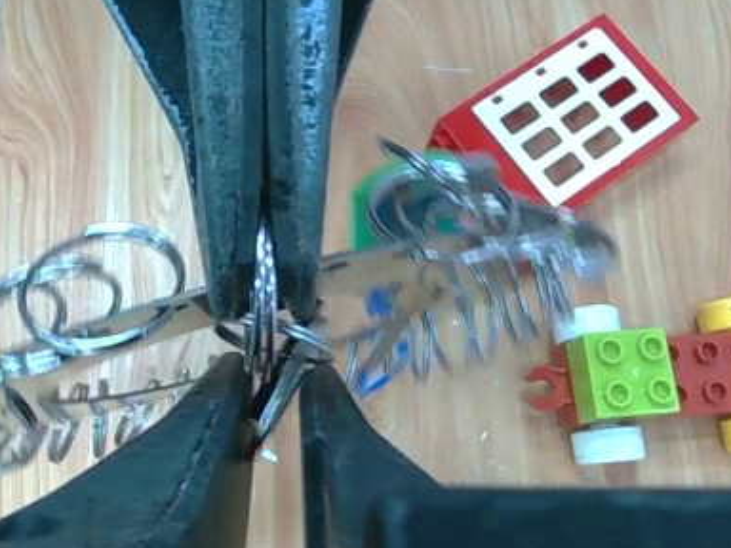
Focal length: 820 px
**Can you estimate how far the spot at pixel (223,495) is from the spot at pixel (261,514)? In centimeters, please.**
22.3 centimeters

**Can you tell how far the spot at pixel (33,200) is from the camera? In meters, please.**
0.346 meters

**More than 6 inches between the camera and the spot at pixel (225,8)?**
No

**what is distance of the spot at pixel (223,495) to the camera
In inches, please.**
4.3 inches

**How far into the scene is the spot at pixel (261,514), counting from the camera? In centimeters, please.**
32.0 centimeters

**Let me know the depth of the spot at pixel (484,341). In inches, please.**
13.9 inches

